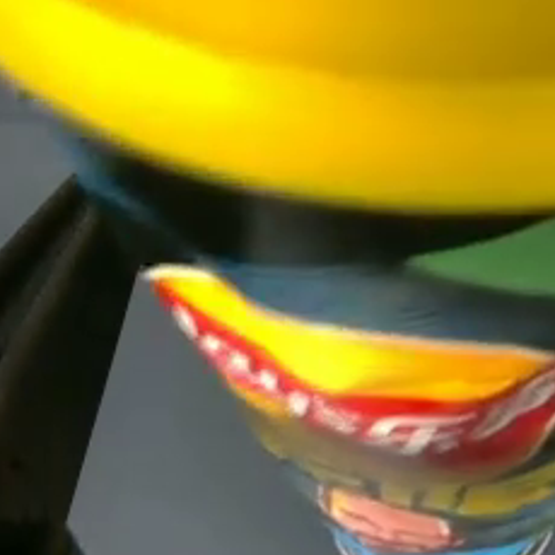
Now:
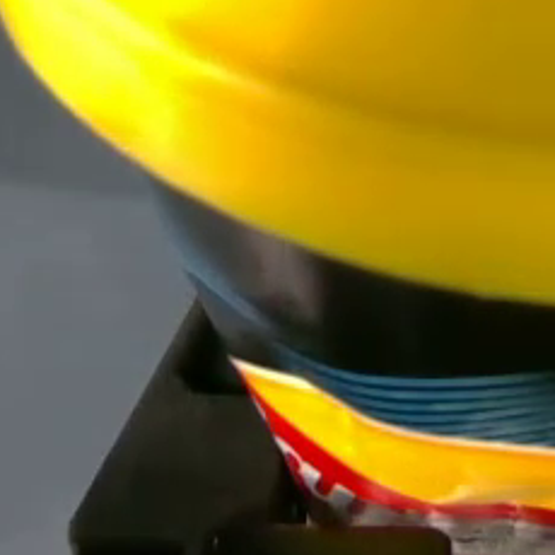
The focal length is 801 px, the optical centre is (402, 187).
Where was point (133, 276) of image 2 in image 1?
out of view
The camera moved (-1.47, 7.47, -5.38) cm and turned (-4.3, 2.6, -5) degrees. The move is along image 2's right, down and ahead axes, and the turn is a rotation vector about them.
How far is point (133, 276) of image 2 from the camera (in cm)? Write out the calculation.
Match in image 1: out of view, so can't triangulate
Estimated depth ≈ 26.1 cm
